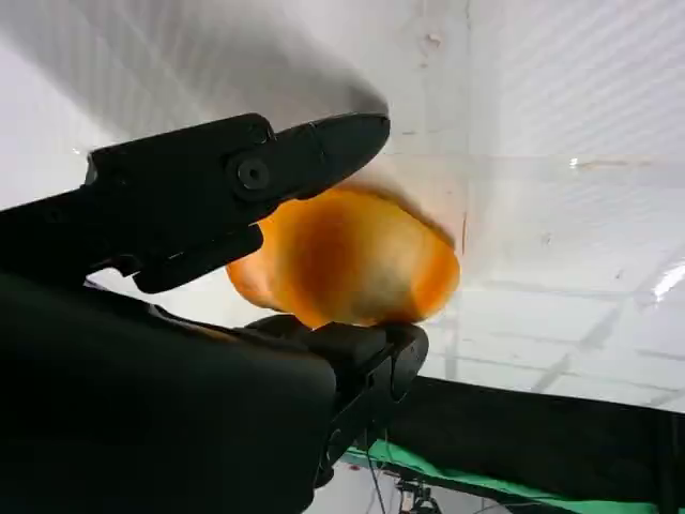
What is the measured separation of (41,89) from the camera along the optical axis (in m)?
0.15

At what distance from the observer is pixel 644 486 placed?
0.68 metres

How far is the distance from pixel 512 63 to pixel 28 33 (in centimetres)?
14.2

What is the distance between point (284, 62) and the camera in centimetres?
11.1

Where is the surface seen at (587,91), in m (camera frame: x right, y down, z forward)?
(0.057, -0.039, 0.096)

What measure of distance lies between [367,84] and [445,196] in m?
0.06

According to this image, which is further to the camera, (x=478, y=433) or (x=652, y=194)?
(x=478, y=433)

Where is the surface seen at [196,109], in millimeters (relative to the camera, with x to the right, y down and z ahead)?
(-49, -51, 139)

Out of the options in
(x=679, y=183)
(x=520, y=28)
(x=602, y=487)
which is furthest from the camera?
(x=602, y=487)

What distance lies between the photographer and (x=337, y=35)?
0.10 meters

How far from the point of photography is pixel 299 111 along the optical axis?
4.98 inches

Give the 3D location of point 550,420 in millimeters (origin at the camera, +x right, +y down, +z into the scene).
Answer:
(383, 294, 766)

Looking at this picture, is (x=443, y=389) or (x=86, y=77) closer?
(x=86, y=77)

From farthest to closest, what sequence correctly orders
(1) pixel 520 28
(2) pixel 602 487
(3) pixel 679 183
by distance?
(2) pixel 602 487 → (3) pixel 679 183 → (1) pixel 520 28

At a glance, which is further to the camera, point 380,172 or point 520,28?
point 380,172

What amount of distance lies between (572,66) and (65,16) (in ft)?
0.44

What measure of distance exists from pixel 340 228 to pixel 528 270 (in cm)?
10.1

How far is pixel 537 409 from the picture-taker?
780 millimetres

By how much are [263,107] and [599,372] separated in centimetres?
34.7

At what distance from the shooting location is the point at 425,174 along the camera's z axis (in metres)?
0.14

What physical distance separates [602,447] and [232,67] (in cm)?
86.4

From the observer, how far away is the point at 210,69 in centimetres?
12.0

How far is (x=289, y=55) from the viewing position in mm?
108
